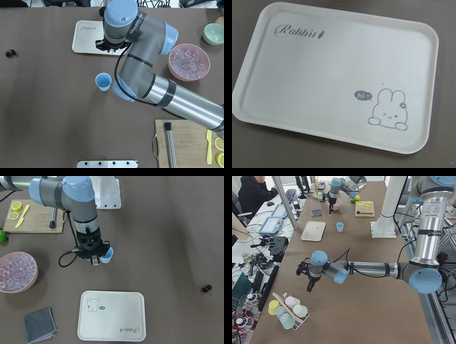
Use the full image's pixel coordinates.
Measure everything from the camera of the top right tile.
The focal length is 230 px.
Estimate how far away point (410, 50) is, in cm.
38.2
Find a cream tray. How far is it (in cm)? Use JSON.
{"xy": [327, 78], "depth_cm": 37.6}
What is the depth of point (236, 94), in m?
0.370
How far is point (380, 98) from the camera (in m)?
0.363
